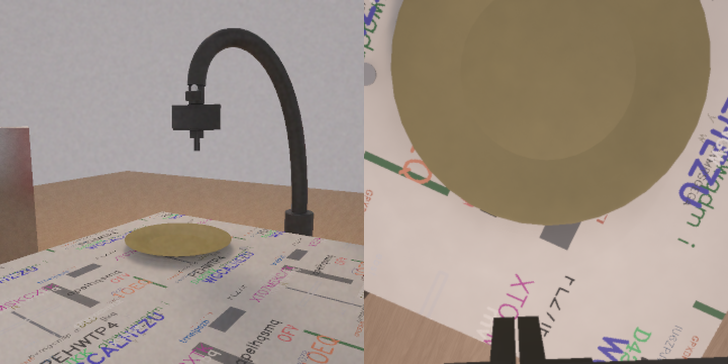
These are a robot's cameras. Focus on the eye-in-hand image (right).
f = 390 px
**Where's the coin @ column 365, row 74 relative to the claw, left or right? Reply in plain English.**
Left, as far as I can tell.

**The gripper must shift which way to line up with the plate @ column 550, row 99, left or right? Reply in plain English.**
Easy: right.

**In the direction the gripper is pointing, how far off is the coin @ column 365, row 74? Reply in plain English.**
22.7 cm in the pointing direction.

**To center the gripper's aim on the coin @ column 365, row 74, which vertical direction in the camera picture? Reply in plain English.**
Up.

